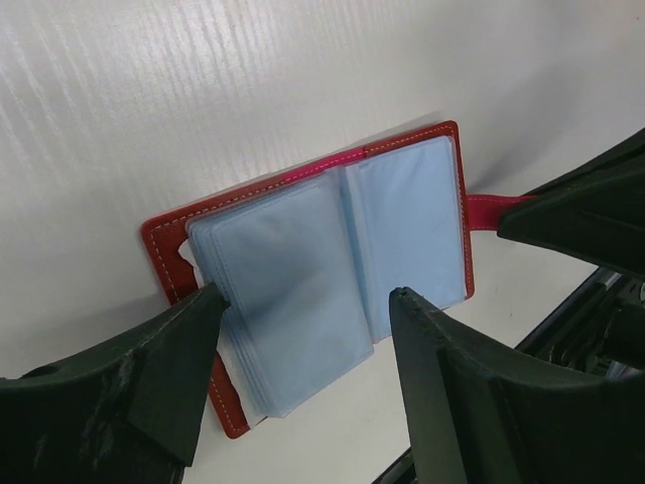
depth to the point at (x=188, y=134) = 5.4 in
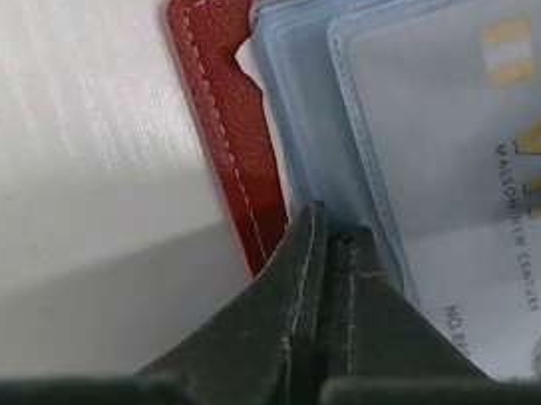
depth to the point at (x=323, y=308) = 4.0 in
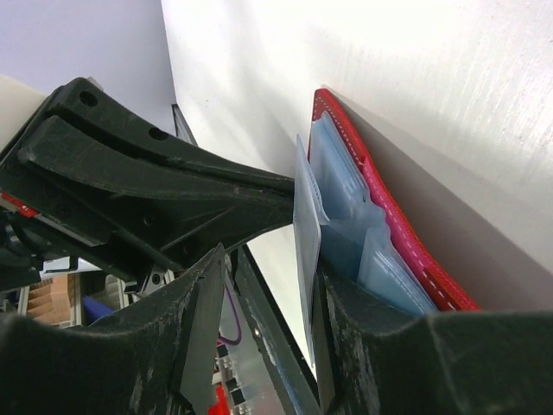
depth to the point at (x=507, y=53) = 3.0 in
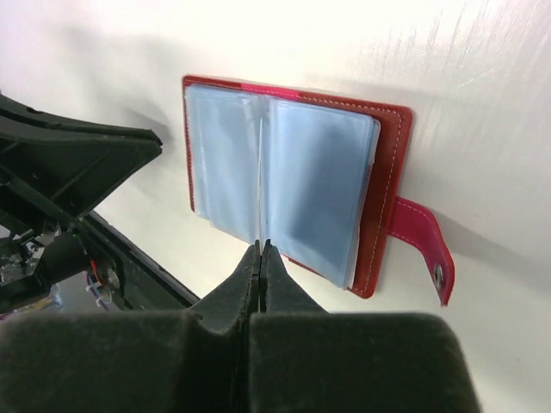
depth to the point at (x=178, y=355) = 1.4 in
